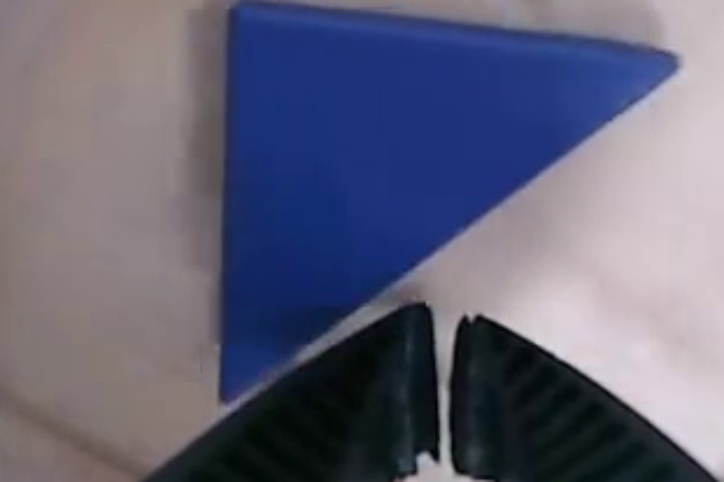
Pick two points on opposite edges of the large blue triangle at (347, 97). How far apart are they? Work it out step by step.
Real size: about 3.6 cm
Edge pixels: (277, 3), (453, 238)
Size in the image = sqrt((453 - 277)^2 + (238 - 3)^2) = 294 px
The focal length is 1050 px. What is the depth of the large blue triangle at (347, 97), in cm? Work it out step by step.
Distance = focal length * real size / size in the image = 1050 * 3.6 / 294 = 12.9 cm
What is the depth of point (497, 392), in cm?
11.4
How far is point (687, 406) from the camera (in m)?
0.15
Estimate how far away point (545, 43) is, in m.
0.12
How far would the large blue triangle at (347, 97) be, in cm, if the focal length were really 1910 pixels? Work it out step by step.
Distance = focal length * real size / size in the image = 1910 * 3.6 / 294 = 23.4 cm
